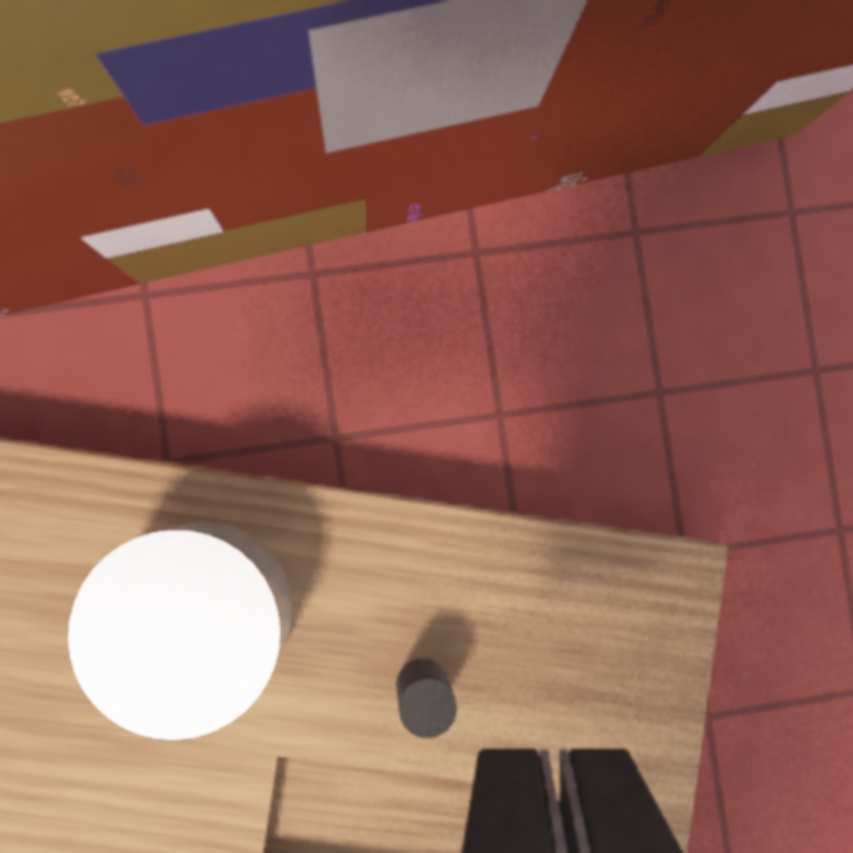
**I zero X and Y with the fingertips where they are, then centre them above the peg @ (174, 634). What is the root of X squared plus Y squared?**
about 4.9 cm

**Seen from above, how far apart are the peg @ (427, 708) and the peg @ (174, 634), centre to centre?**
about 3.8 cm

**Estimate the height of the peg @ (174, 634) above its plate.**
about 2.6 cm

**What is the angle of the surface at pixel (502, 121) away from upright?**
about 0°

